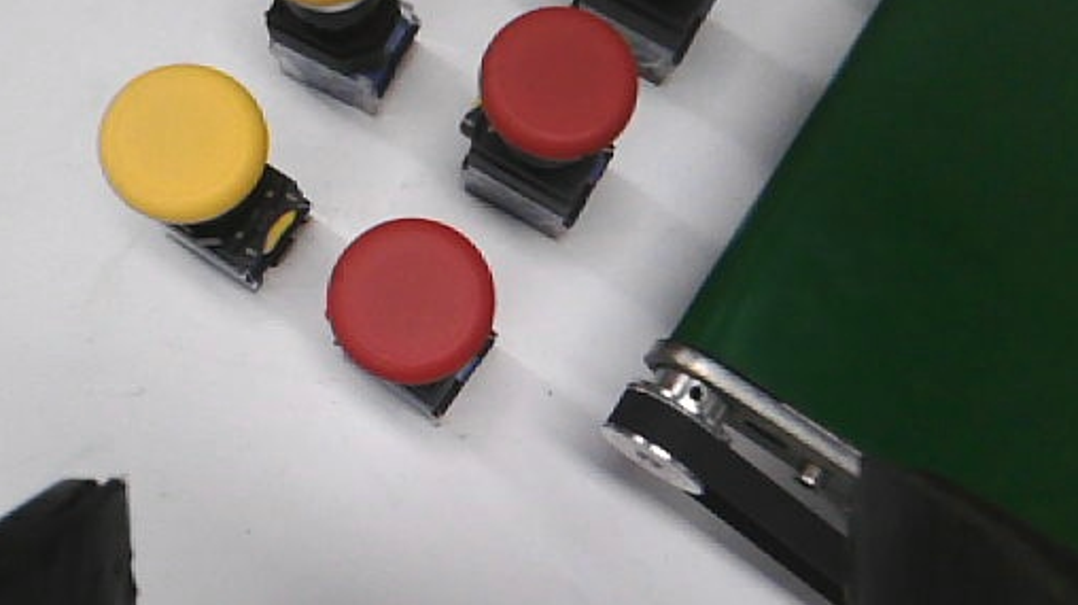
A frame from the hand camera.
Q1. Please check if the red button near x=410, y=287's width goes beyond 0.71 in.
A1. Yes

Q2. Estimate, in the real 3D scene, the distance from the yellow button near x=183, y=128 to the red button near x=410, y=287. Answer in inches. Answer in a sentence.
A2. That's roughly 2.5 in.

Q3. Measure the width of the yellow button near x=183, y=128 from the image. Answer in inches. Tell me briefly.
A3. 1.5 in

